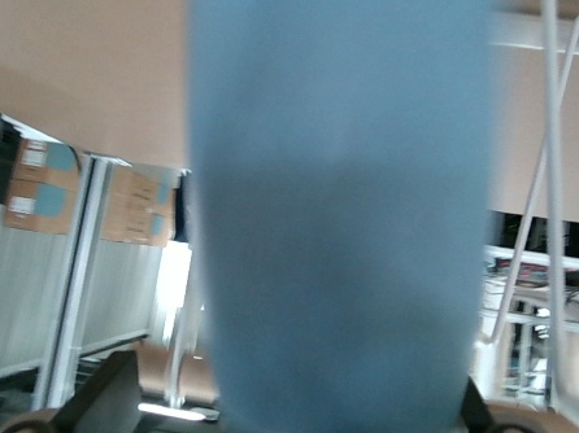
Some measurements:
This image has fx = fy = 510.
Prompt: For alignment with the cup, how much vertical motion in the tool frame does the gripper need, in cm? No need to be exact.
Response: 7 cm up

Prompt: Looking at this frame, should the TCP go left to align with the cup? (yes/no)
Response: no

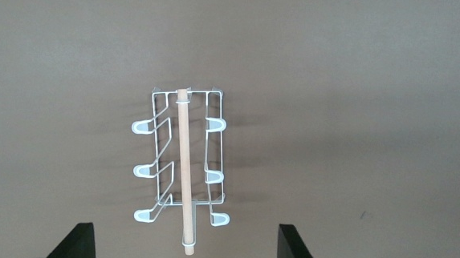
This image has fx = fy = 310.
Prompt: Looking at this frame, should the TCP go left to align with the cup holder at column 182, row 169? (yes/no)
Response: yes

